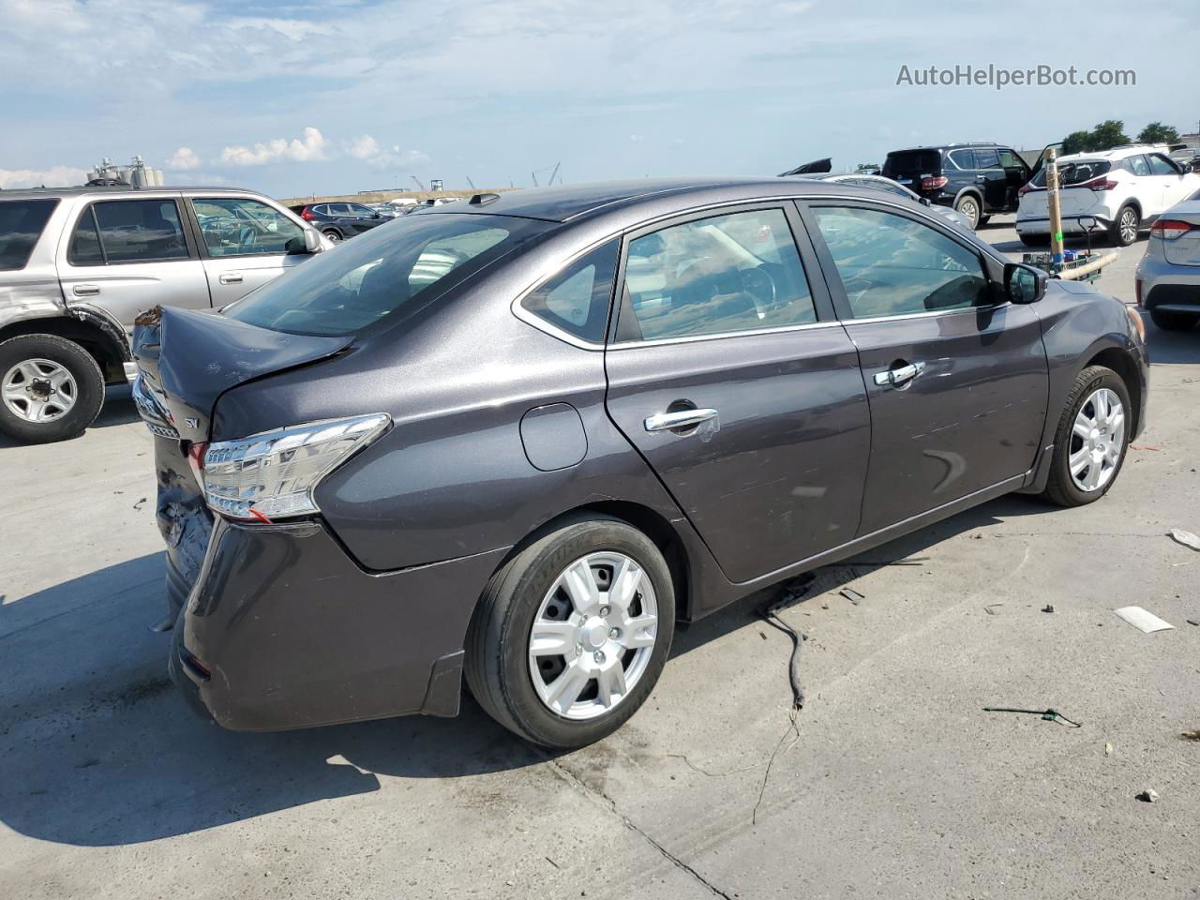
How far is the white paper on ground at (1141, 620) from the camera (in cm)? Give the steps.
Edges: (1115, 610), (1174, 627)
Real span ≈ 23.5 cm
Span in pixels = √((1174 − 1115)² + (627 − 610)²) = 61 px
Focal length ≈ 1010 px
Distance = focal length × real span / span in pixels = 1010 × 23.5 / 61 = 389.1 cm
